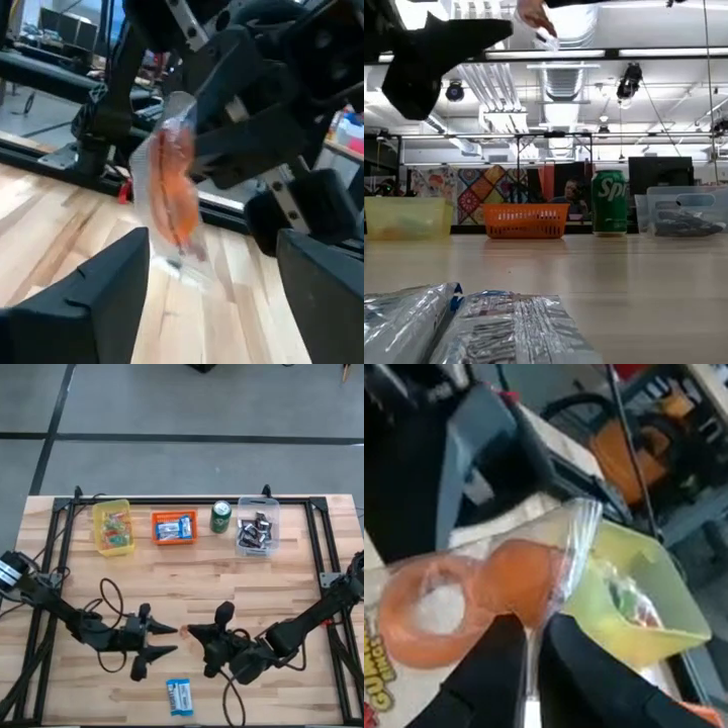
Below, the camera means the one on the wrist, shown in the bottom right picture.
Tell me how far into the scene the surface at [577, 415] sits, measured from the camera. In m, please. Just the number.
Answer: 3.835
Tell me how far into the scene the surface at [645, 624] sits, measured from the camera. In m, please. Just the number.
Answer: 0.530
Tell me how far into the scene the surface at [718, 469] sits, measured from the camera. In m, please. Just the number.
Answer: 3.330
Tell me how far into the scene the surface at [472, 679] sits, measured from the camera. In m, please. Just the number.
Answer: 0.078
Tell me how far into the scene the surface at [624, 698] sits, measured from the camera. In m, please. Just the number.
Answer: 0.074
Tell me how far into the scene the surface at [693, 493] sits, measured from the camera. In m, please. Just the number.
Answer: 3.374
